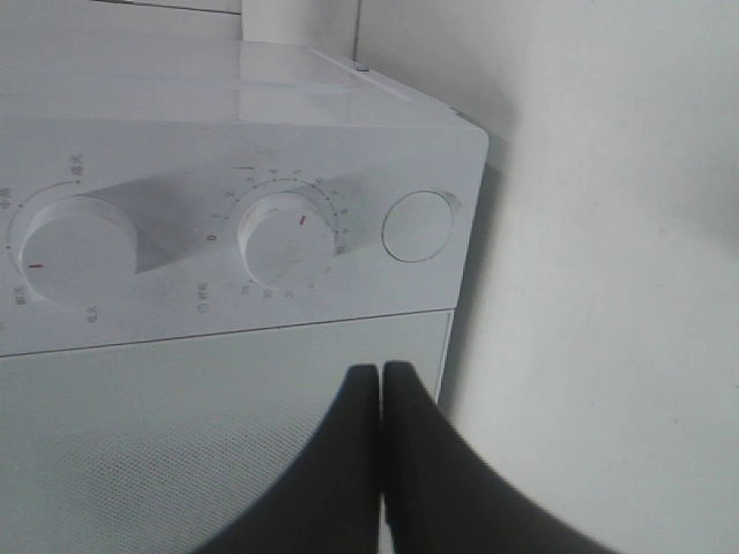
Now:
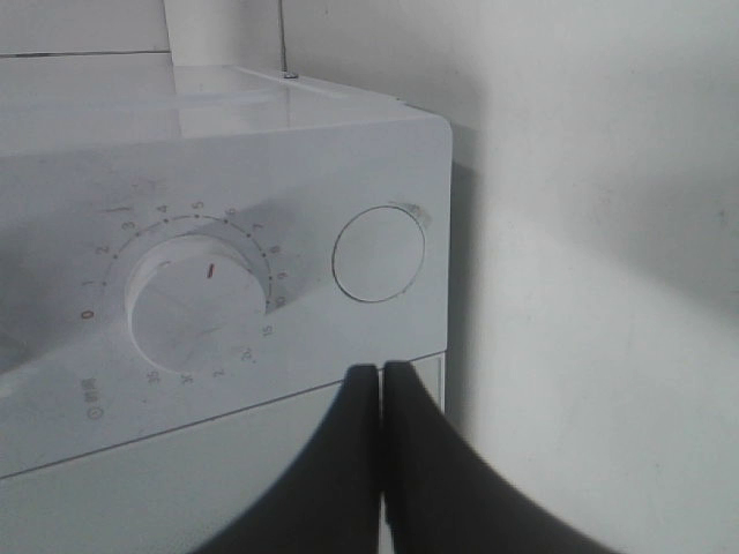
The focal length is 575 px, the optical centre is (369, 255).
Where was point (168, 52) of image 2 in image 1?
[238, 14]
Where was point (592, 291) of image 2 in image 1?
[569, 275]
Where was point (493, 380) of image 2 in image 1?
[489, 334]
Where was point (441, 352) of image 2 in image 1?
[451, 309]
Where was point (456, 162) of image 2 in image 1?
[487, 163]
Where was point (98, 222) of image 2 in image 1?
[231, 174]
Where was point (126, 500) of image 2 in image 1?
[210, 375]
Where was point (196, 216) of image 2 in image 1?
[295, 180]
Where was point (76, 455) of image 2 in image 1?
[184, 336]
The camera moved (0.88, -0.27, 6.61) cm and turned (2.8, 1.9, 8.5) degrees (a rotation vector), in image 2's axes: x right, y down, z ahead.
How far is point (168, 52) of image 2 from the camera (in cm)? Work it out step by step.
Same point in image 1: (238, 14)
Lens distortion: small
Without the rotation = (238, 14) rotated by (-2.8, -1.9, -8.5) degrees = (188, 67)
Shift in x = 188 - 168 = 20 px
Pixels from centre = 188 - 369 = -181 px
Depth = (focal length * move right - pixels from centre * move ahead) / shift = (575 * 0.88 - (-181) * 6.61) / 20 = (506 - (-1196.41)) / 20 = 1702.41 / 20 = 85.1 cm
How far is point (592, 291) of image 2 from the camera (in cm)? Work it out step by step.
Same point in image 1: (569, 275)
Lens distortion: small
Without the rotation = (569, 275) rotated by (-2.8, -1.9, -8.5) degrees = (551, 275)
Shift in x = 551 - 592 = -41 px
Pixels from centre = 551 - 369 = 182 px
Depth = (focal length * move right - pixels from centre * move ahead) / shift = (575 * 0.88 - 182 * 6.61) / (-41) = (506 - 1203.02) / (-41) = -697.02 / (-41) = 17.0 cm
